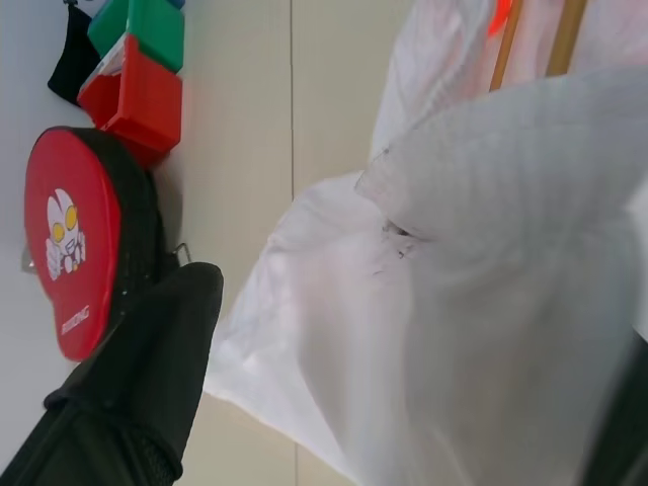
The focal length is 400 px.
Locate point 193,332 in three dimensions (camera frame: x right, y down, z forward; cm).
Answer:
(-2.6, 1.7, 7.9)

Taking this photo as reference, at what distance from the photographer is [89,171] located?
14.06 inches

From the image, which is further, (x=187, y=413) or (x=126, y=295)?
(x=126, y=295)

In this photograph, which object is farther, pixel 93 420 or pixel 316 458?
pixel 316 458

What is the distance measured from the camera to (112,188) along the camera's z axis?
35.2cm

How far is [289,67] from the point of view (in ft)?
1.215

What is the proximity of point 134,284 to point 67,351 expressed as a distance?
10.2cm

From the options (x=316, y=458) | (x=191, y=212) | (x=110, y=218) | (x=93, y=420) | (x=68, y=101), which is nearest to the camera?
(x=93, y=420)

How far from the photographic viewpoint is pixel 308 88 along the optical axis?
34.6cm

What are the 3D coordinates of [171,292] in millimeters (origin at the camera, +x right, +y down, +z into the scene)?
(-30, 9, 78)

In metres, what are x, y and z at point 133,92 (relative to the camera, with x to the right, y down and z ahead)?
(-0.209, -0.166, 0.430)

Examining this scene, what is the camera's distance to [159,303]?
0.073m

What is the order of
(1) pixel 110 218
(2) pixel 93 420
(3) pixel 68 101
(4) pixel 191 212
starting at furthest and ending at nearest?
(3) pixel 68 101 > (4) pixel 191 212 > (1) pixel 110 218 > (2) pixel 93 420

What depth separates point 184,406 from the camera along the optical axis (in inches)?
2.85

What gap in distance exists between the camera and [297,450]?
10.18 inches

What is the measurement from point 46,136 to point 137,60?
132 millimetres

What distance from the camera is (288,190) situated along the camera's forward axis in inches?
12.96

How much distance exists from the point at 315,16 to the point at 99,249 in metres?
0.287

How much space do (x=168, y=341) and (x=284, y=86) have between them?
341mm

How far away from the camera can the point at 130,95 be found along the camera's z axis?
0.427 m

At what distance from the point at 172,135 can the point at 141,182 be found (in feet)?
0.367

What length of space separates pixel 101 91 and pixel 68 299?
0.279m

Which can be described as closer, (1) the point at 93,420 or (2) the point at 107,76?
(1) the point at 93,420
